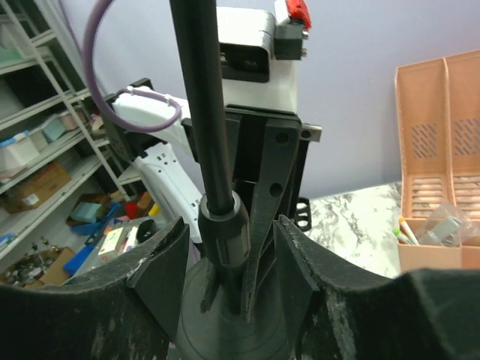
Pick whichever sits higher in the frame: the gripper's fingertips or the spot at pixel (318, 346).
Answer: The gripper's fingertips
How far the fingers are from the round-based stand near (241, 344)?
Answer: About 0.113 m
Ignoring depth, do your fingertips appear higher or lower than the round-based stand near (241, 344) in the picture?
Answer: Higher
